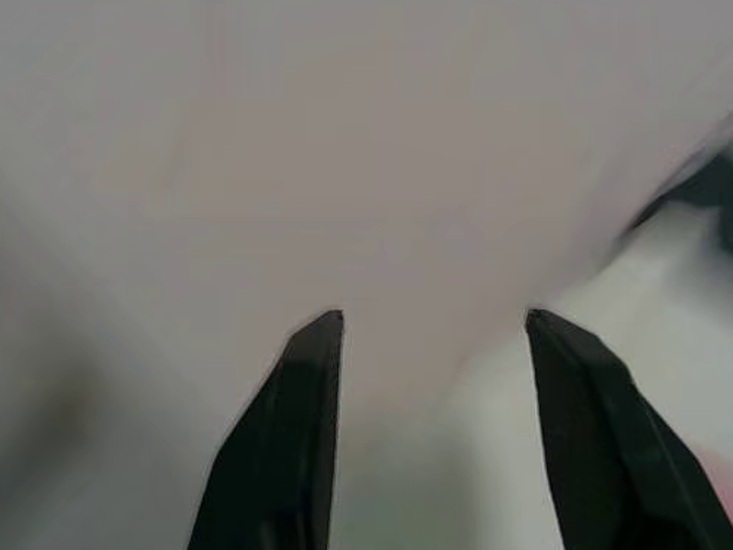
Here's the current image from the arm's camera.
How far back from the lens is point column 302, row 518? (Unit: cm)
7.0

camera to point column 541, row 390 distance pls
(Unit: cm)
10.3

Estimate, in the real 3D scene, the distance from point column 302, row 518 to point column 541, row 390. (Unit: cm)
5.1

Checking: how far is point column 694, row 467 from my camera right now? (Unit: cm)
7.1

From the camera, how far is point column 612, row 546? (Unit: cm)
7.3

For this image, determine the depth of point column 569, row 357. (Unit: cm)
8.8

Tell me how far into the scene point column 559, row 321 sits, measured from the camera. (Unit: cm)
10.2

